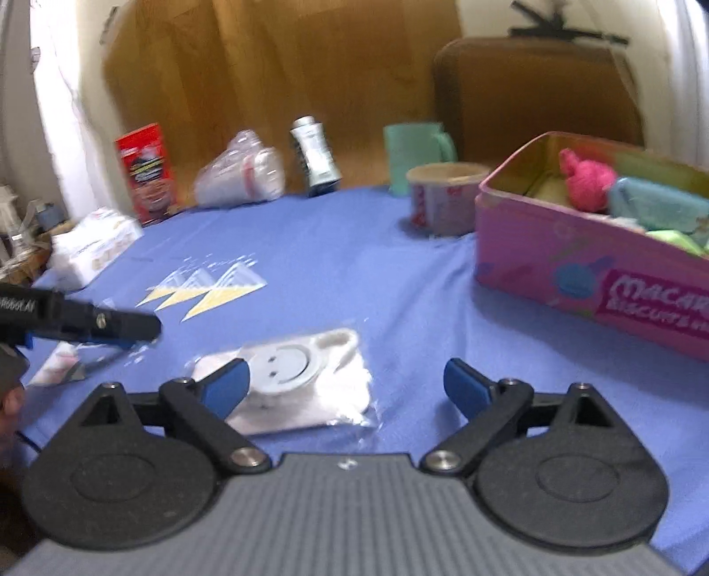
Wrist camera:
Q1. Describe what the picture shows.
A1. A black gripper reaches over a blue-covered table holding a plastic-wrapped item with a smiley face, a green mug, a tub, a red packet and a pink box with assorted things inside.

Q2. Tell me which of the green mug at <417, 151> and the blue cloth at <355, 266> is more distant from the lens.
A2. The green mug

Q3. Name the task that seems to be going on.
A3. Picking up objects from a table

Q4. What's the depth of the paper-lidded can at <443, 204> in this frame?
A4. Approx. 288 millimeters

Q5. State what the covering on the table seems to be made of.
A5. Fabric

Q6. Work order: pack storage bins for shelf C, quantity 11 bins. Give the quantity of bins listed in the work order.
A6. The work order lists 11 bins.

